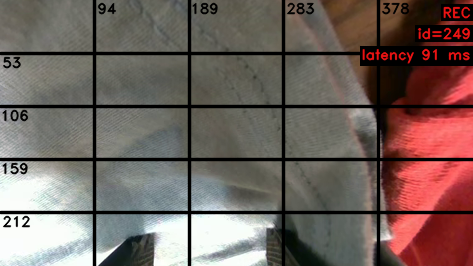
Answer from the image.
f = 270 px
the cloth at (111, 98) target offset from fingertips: 0.9 inches left / 2.1 inches up / 0.3 inches back.
